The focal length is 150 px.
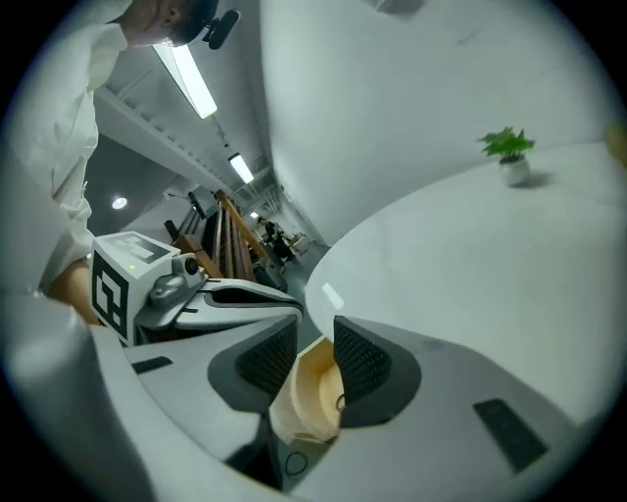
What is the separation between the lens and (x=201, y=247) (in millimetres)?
1026

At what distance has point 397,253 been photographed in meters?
0.242

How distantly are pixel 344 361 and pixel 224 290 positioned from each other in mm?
132

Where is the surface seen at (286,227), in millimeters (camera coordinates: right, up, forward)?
(-947, 579, 4691)

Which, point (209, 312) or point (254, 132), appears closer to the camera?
point (209, 312)

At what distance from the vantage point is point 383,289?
0.626 feet

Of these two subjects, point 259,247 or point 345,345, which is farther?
point 259,247

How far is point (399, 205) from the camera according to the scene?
461mm

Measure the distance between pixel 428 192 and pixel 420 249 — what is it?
31.0 centimetres

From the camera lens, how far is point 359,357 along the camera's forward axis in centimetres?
7.8

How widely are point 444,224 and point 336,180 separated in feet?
3.813

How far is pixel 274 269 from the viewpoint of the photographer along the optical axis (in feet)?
10.158

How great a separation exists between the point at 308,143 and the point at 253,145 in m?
2.281

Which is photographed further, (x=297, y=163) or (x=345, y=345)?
(x=297, y=163)

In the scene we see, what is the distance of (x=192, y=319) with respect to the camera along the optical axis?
3.28 inches

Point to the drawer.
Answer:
(312, 389)

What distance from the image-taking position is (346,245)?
456 mm

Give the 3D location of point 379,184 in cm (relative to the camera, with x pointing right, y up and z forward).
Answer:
(38.0, 36.5, 81.0)
